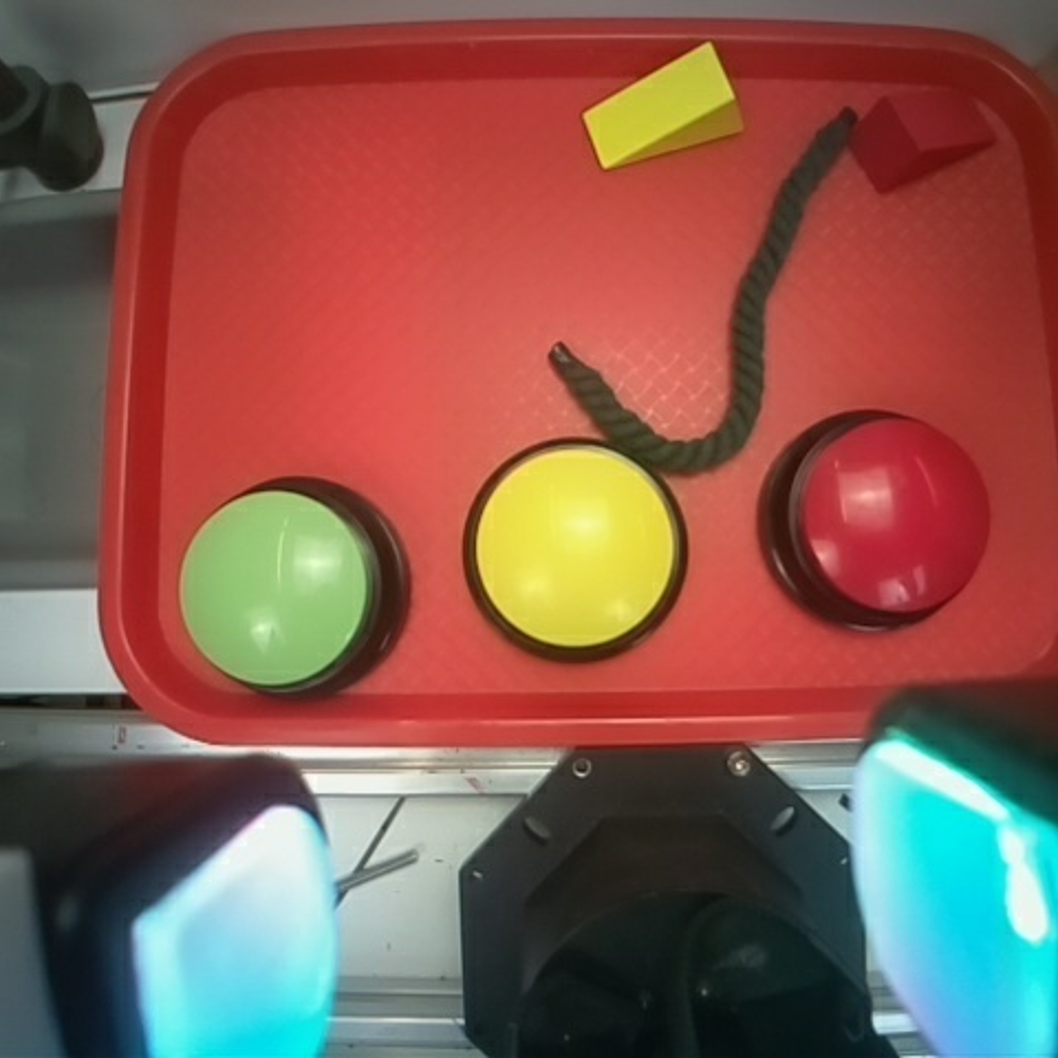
Q1. Please work out how wide the yellow button seen at (x=576, y=545) is.
[a] 19 inches
[b] 10 inches
[c] 3 inches
[d] 6 inches
A1. c

Q2. Verify: width of the small red block seen at (x=915, y=142) > 2 inches?
[a] Yes
[b] No
A2. b

Q3. Given the yellow button seen at (x=576, y=545) and the red tray seen at (x=591, y=243), return the one closer to the camera.
[a] the red tray
[b] the yellow button
A3. b

Q4. what depth is the small red block seen at (x=915, y=142) at
[a] 11 inches
[b] 6 inches
A4. a

